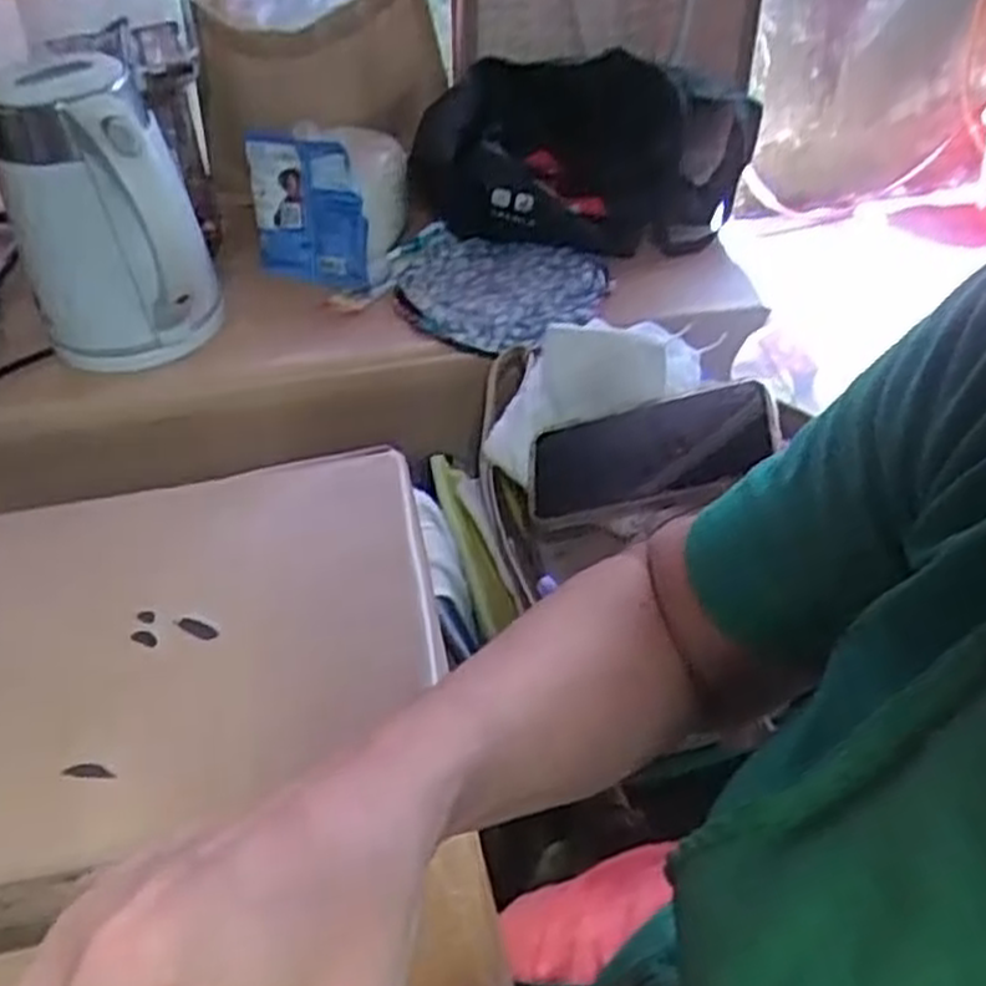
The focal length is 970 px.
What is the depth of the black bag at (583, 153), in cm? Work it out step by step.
Edge pixels: (419, 122), (747, 164)
Real size ≈ 31.5 cm
Apparent size = sqrt((747 - 419)^2 + (164 - 122)^2) = 331 px
Distance from the camera = focal length * real size / apparent size = 970 * 31.5 / 331 = 92.3 cm
